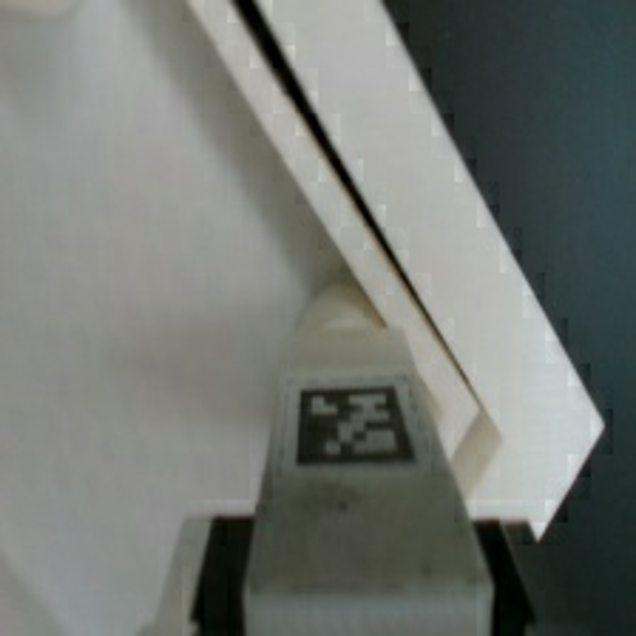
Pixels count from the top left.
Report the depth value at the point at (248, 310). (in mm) 141 mm
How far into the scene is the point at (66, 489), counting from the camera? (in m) 0.149 m
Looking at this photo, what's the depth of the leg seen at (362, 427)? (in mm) 77 mm
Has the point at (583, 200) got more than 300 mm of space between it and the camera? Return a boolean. false
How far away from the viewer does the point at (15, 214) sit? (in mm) 137 mm
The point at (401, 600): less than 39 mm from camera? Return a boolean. false
